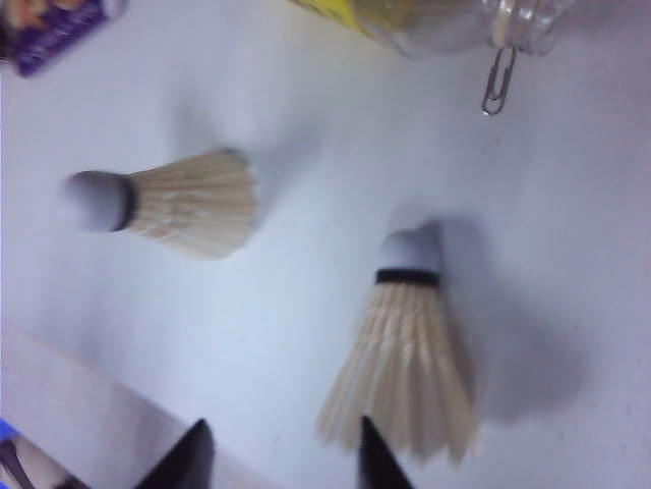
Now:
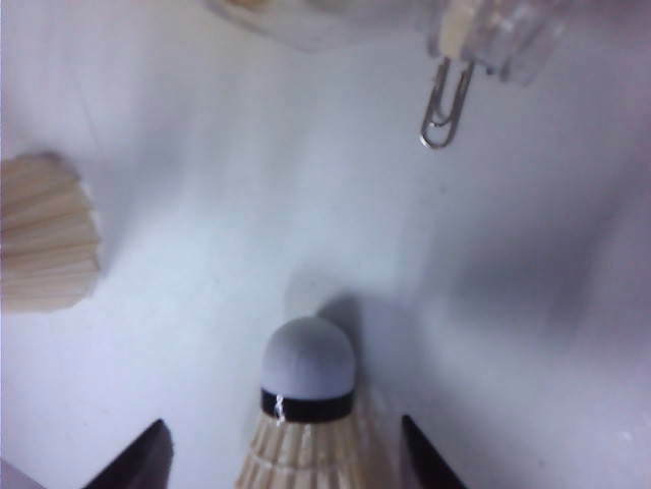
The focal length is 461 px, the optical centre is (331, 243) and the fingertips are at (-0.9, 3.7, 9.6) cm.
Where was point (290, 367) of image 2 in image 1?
[398, 251]
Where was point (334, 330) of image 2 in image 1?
[425, 235]
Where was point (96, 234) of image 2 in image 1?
[254, 199]
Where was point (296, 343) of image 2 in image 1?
[401, 238]
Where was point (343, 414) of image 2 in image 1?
[433, 282]
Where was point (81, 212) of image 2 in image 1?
[246, 184]
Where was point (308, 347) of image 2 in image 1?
[410, 240]
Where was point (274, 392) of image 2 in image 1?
[387, 267]
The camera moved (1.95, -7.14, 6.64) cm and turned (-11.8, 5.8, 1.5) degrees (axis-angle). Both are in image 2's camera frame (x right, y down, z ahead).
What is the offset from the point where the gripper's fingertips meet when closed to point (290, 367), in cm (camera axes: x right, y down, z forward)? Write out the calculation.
Same point in image 1: (398, 251)
Lens distortion: small
Corrected for the turn = (398, 251) rotated by (11.8, -5.8, -1.5) degrees = (350, 154)
Disparity in y = 154 − 367 = -213 px
Pixels from centre = 154 − 243 = -89 px
Depth = (focal length × move down − pixels from centre × move ahead) / disparity = (461 × (-7.14) − (-89) × 6.64) / (-213) = (-3291.54 − (-590.96)) / (-213) = -2700.58 / (-213) = 12.7 cm
Right of the camera = (x − centre x) × depth / focal length = (290 − 331) × 12.7 / 461 = -1.1 cm
Down from the camera = (y − centre y) × depth / focal length = (367 − 243) × 12.7 / 461 = 3.4 cm
Offset = (right, down, depth) − fingertips = (-1.1, 3.4, 12.7) − (-0.9, 3.7, 9.6) = (-0.2, -0.3, 3.1) cm
Between the fingers? no
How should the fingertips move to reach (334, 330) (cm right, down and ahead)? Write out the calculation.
Same point in image 1: (425, 235)
Lens distortion: small
Corrected for the turn = (425, 235) rotated by (11.8, -5.8, -1.5) degrees = (377, 137)
Disparity in y = 137 − 330 = -193 px
Pixels from centre = 137 − 243 = -106 px
Depth = (focal length × move down − pixels from centre × move ahead) / disparity = (461 × (-7.14) − (-106) × 6.64) / (-193) = (-3291.54 − (-703.84)) / (-193) = -2587.7 / (-193) = 13.4 cm
Right of the camera = (x − centre x) × depth / focal length = (334 − 331) × 13.4 / 461 = 0.1 cm
Down from the camera = (y − centre y) × depth / focal length = (330 − 243) × 13.4 / 461 = 2.5 cm
Offset = (right, down, depth) − fingertips = (0.1, 2.5, 13.4) − (-0.9, 3.7, 9.6) = (1.0, -1.2, 3.8) cm
Between the fingers? no
